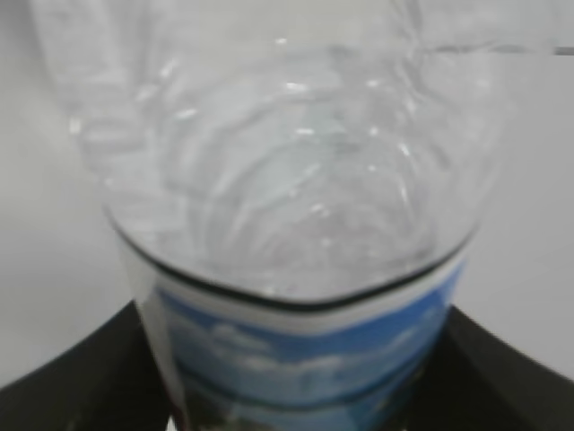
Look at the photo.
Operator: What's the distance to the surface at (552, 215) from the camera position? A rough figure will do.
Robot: 292 millimetres.
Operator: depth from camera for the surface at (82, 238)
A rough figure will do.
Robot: 208 millimetres.
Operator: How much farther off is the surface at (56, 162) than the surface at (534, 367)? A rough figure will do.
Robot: 121 millimetres.
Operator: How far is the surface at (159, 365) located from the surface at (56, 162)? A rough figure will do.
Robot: 137 millimetres.
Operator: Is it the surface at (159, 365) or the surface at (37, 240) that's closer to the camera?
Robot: The surface at (159, 365).
